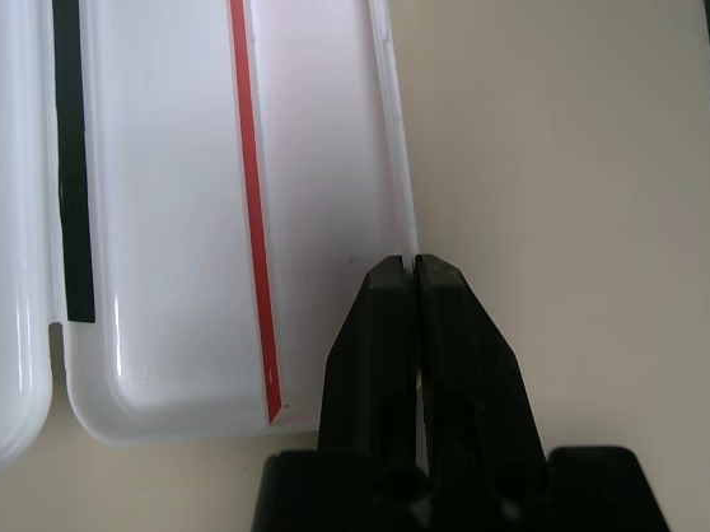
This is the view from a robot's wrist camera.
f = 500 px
Q: Say the depth of point (517, 64). (Unit: millimetres) Tell me briefly.
A: It's 134 millimetres away.
Q: How far away does point (243, 111) sit from the point where this was shot? (Unit: millimetres) Tell me briefly.
A: Its depth is about 135 millimetres.
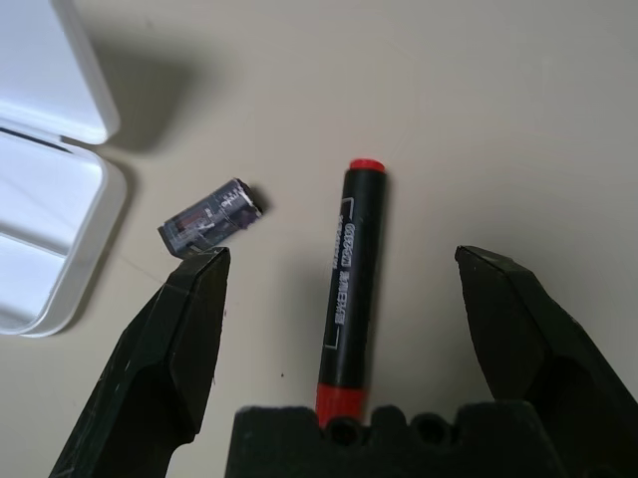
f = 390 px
Q: Say the depth of point (495, 37). (Unit: millimetres) Tell me briefly.
A: It's 191 millimetres away.
Q: How far away does point (241, 120) sit from the point where this was shot? (Unit: millimetres) Tell me briefly.
A: Its depth is about 192 millimetres.
